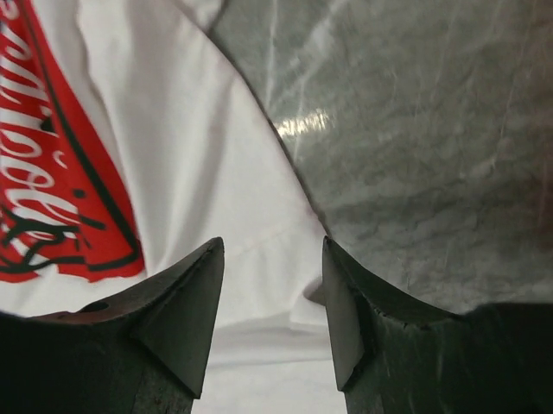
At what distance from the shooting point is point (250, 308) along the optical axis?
22.6 centimetres

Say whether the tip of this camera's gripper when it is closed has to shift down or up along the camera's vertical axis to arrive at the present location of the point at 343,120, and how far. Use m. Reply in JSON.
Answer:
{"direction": "up", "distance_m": 0.064}

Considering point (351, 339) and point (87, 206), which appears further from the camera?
point (87, 206)

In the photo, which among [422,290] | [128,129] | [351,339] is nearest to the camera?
[351,339]

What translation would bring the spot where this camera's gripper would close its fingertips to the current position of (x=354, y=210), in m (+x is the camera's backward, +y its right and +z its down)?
(-0.040, 0.045, -0.015)

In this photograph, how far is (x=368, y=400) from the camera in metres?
0.074

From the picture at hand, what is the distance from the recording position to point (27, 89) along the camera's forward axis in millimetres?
238

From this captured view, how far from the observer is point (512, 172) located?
15.9 cm

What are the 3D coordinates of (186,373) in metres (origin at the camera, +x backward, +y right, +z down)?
(-0.095, -0.028, 0.048)

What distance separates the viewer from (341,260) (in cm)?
11.5

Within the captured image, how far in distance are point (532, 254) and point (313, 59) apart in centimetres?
14.7

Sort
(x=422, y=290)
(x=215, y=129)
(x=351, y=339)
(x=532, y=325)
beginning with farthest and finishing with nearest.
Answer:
(x=215, y=129), (x=422, y=290), (x=351, y=339), (x=532, y=325)

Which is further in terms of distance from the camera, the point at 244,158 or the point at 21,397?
the point at 244,158

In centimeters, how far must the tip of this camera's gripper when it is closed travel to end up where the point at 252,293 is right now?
8.5

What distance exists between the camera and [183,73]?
0.206m

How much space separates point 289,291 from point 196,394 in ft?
0.365

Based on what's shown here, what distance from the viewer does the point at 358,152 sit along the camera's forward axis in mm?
181

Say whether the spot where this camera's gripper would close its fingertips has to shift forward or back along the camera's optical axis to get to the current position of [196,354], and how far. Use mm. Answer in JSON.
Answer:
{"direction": "back", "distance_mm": 43}

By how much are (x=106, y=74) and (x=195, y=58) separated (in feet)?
0.232

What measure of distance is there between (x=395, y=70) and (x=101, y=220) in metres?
0.215

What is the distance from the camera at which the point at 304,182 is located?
0.195 meters

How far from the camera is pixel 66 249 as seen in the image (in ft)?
0.885

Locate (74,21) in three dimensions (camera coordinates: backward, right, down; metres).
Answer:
(-0.224, -0.140, -0.123)

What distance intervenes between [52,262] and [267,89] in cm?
23.6

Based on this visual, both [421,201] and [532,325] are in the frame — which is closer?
[532,325]

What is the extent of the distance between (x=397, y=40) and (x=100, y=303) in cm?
16.6

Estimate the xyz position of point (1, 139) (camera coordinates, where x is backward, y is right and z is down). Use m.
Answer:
(-0.244, -0.206, -0.048)
